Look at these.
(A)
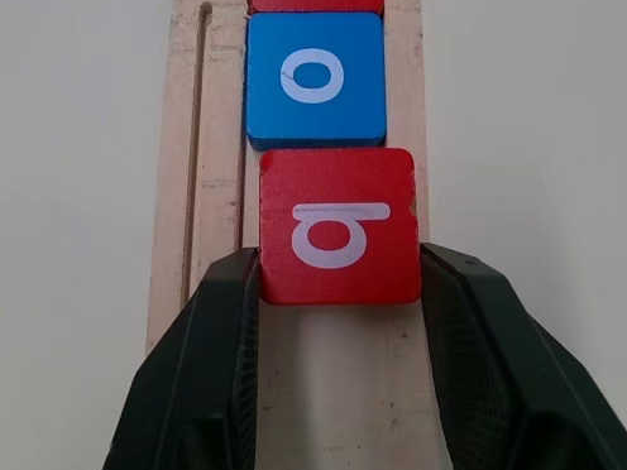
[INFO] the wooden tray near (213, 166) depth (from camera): 11.0 cm
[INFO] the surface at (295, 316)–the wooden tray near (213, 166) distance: 3.8 cm
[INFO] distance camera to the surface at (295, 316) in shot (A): 10.3 cm
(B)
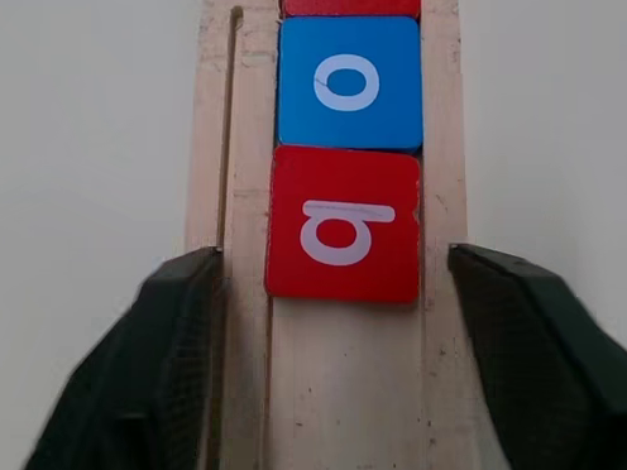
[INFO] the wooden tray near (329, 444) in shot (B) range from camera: 9.9 cm
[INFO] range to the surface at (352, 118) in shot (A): 10.6 cm
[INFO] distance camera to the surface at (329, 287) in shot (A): 9.0 cm
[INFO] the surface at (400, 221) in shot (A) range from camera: 9.4 cm
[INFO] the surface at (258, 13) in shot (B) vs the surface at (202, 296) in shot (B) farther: The surface at (258, 13) in shot (B)
